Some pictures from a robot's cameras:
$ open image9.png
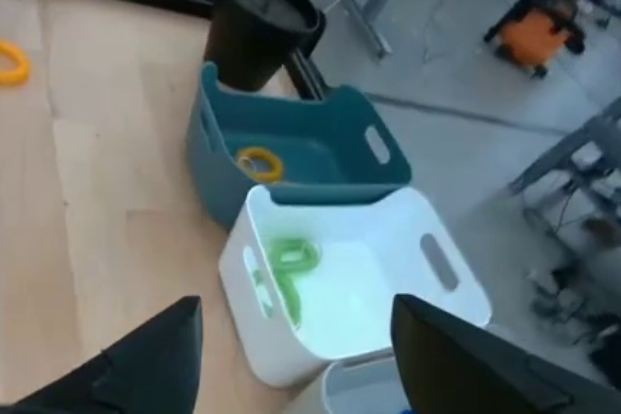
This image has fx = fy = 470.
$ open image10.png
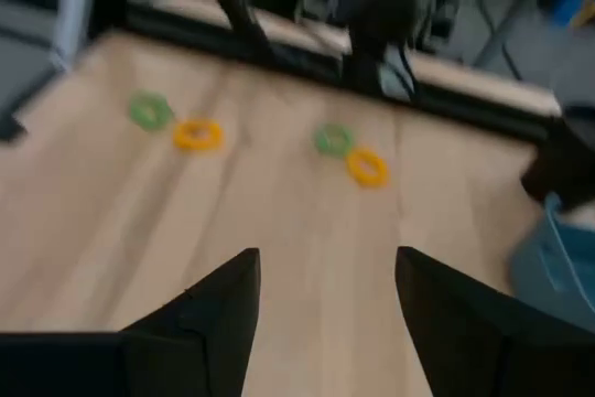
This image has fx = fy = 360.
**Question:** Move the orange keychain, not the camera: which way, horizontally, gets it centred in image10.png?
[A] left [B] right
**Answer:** [B] right

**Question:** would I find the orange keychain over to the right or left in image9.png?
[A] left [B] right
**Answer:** [A] left

